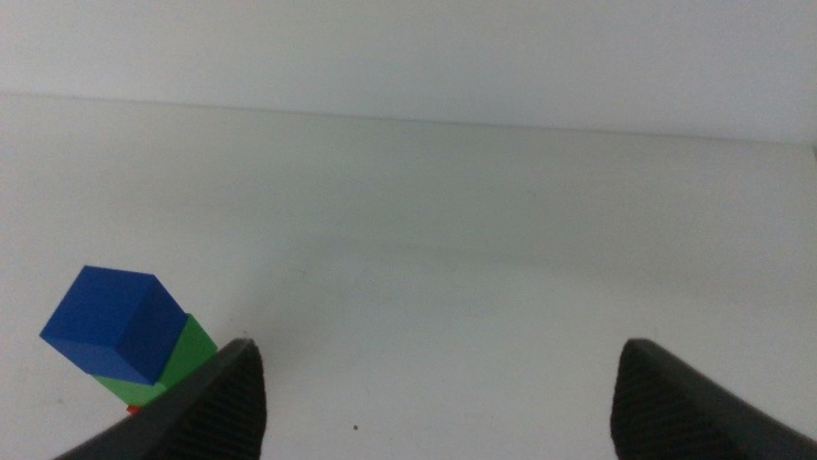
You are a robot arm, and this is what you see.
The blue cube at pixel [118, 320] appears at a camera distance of 33.4 cm.
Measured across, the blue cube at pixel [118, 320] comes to 7.0 cm.
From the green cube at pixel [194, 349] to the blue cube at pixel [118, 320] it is 7.1 cm.
